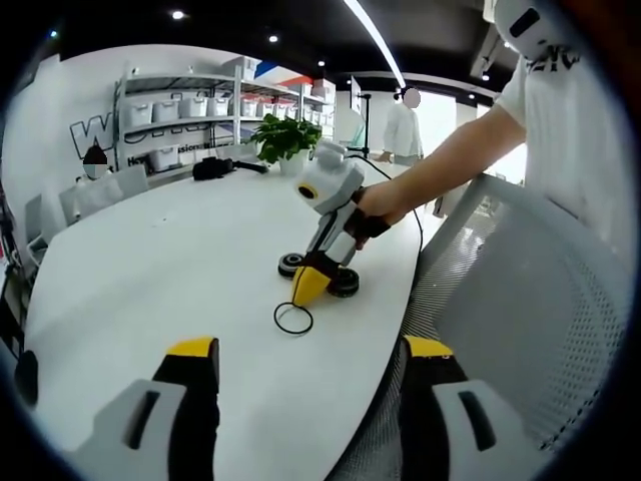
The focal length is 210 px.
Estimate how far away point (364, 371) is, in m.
0.170
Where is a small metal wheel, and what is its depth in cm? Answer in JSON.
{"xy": [290, 261], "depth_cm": 29.5}
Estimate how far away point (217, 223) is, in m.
0.452
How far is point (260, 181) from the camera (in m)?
0.825
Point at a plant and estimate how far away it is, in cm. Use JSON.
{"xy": [285, 137], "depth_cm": 83.2}
